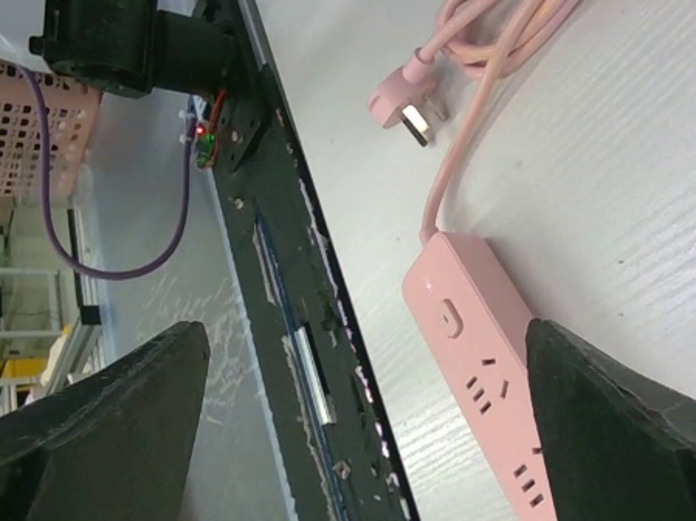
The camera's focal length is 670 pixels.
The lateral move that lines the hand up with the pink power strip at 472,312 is 5cm to the right.
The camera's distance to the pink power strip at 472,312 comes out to 29cm.
